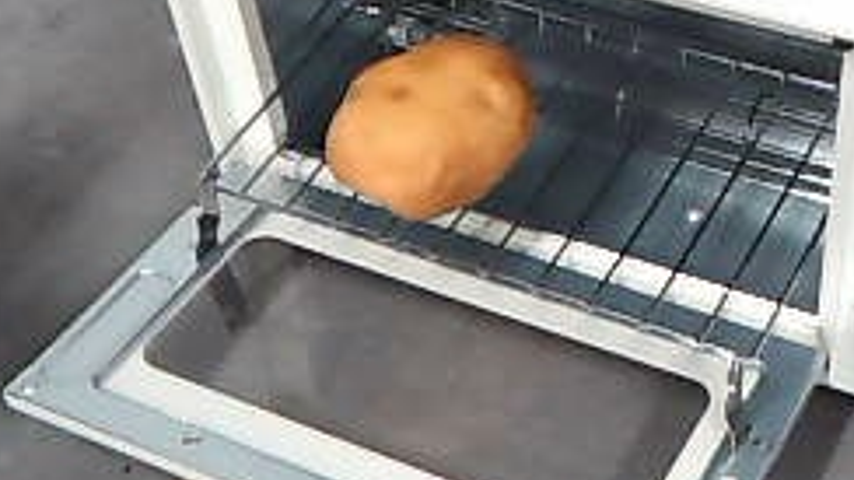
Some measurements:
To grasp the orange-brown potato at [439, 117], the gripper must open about 0.084 metres.
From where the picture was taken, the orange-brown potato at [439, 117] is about 0.592 metres away.
